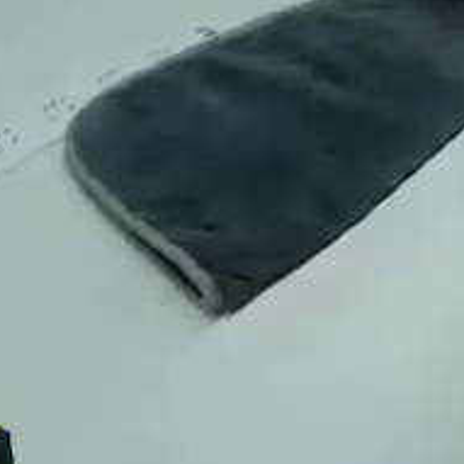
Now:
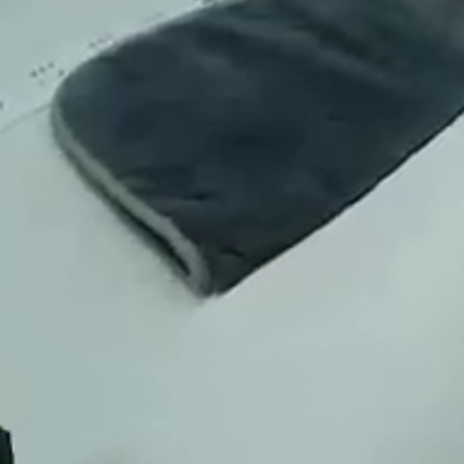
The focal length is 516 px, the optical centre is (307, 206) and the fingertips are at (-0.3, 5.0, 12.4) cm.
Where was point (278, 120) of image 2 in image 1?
[277, 151]
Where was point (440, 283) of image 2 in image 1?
[432, 302]
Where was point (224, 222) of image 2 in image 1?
[232, 250]
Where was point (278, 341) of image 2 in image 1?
[283, 359]
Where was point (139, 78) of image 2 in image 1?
[148, 113]
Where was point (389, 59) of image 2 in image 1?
[380, 89]
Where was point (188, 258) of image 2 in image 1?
[201, 284]
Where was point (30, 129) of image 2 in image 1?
[45, 163]
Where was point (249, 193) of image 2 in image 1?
[252, 222]
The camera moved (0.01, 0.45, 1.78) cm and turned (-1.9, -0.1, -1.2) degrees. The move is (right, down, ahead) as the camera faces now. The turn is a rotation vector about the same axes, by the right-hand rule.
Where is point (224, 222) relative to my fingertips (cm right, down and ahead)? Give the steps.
In image 1: (232, 250)
Lens distortion: small
With the camera's turn undone = (232, 250) rotated by (1.9, 0.1, 1.2) degrees = (232, 231)
Parallax in y = 231 - 222 = 9 px, too small to triangulate
Depth by eye ≈ 19.6 cm
Right of the camera = (x - centre x) * depth / focal length = (224 - 307) * 19.6 / 516 = -3.2 cm
Down from the camera = (y - centre y) * depth / focal length = (222 - 206) * 19.6 / 516 = 0.6 cm
From the fingertips = (right, down, depth) - fingertips = (-3.2, 0.6, 19.6) - (-0.3, 5.0, 12.4) = (-2.9, -4.4, 7.2) cm
Between the fingers? no
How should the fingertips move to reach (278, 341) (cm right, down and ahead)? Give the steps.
In image 1: (283, 359)
Lens distortion: small
With the camera's turn undone = (283, 359) rotated by (1.9, 0.1, 1.2) degrees = (281, 340)
Parallax in x = 281 - 278 = 3 px, too small to triangulate
Depth by eye ≈ 17.3 cm
Right of the camera = (x - centre x) * depth / focal length = (278 - 307) * 17.3 / 516 = -1.0 cm
Down from the camera = (y - centre y) * depth / focal length = (341 - 206) * 17.3 / 516 = 4.5 cm
From the fingertips = (right, down, depth) - fingertips = (-1.0, 4.5, 17.3) - (-0.3, 5.0, 12.4) = (-0.7, -0.5, 4.9) cm
Between the fingers? no
